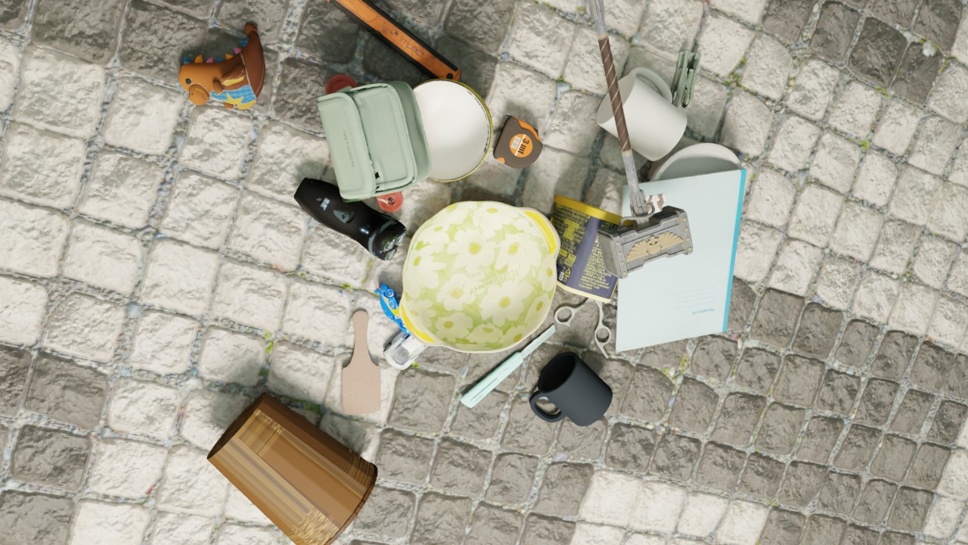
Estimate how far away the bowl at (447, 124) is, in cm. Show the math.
Opposite edges: (451, 79), (451, 182)
Actual span parallel to the image plane ≈ 12.3 cm
Span in pixels = 182 - 79 = 103 px
Focal length ≈ 690 px
Distance = focal length · actual span / span in pixels = 690 · 12.3 / 103 = 82.4 cm
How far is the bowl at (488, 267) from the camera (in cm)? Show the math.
Opposite edges: (401, 274), (557, 274)
Actual span parallel to the image plane ≈ 19.6 cm
Span in pixels = 557 - 401 = 156 px
Distance = focal length · actual span / span in pixels = 690 · 19.6 / 156 = 86.7 cm
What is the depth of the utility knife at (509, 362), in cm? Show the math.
Opposite edges: (463, 405), (556, 327)
Actual span parallel to the image plane ≈ 16.6 cm
Span in pixels = √((556 - 463)² + (405 - 327)²) = 121 px
Distance = focal length · actual span / span in pixels = 690 · 16.6 / 121 = 94.7 cm
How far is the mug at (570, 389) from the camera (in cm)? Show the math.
Opposite edges: (543, 366), (598, 420)
Actual span parallel to the image plane ≈ 10.6 cm
Span in pixels = √((598 - 543)² + (420 - 366)²) = 77 px
Distance = focal length · actual span / span in pixels = 690 · 10.6 / 77 = 95.0 cm
